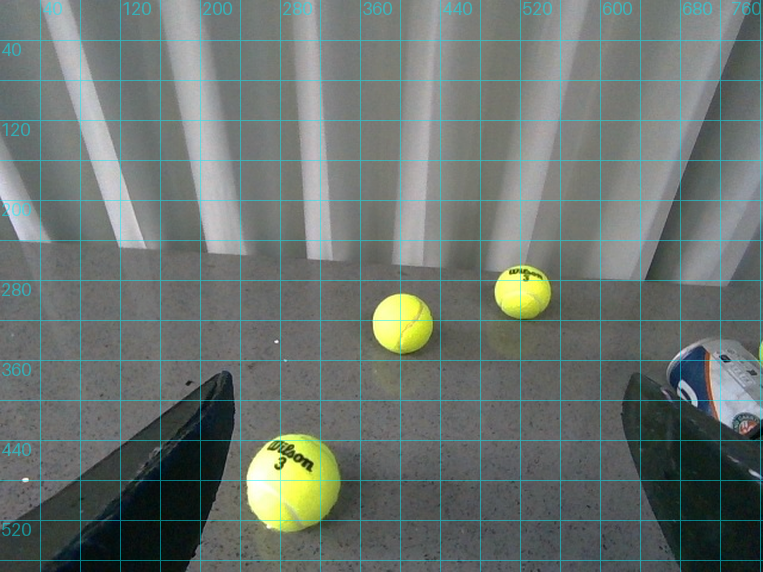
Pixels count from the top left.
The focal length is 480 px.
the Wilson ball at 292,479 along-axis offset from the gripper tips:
137 millimetres
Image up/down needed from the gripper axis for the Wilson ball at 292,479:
down
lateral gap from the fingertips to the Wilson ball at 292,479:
68 millimetres to the left
